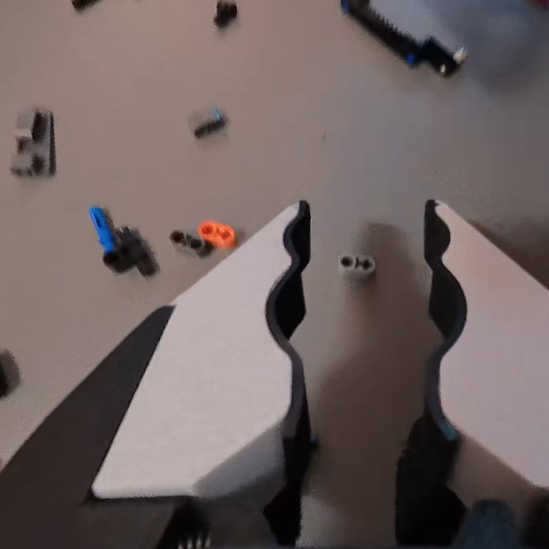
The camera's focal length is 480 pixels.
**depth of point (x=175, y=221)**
218 mm

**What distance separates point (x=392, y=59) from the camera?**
238 mm

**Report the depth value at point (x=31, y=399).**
199 mm

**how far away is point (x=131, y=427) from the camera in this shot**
76 mm

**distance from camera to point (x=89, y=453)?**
74 mm

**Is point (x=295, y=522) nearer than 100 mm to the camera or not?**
no

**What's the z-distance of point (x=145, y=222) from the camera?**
219 mm

